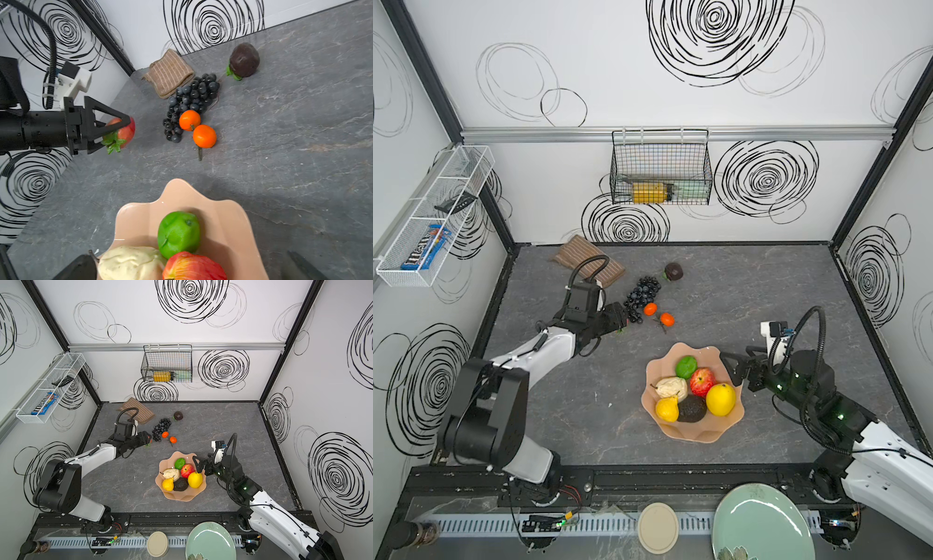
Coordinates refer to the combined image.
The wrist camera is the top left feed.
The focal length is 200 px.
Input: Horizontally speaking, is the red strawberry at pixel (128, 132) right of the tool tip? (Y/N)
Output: N
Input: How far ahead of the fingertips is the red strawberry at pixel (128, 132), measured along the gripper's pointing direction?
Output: 29.2 centimetres.
